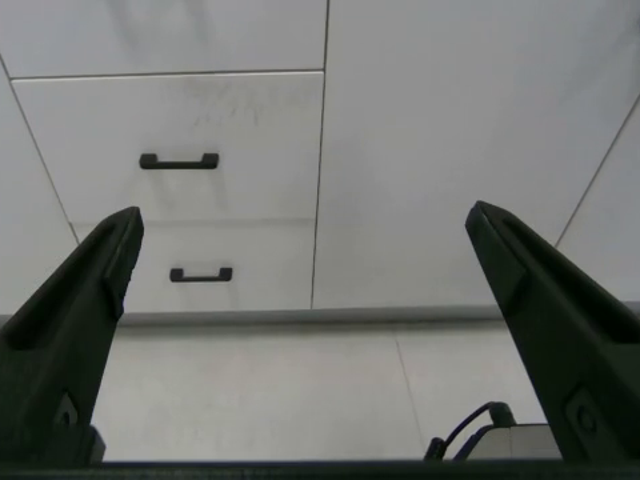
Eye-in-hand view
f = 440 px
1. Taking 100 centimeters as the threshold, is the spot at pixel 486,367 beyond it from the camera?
No
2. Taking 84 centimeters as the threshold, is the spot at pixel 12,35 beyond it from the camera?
No
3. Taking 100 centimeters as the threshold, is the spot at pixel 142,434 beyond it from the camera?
No
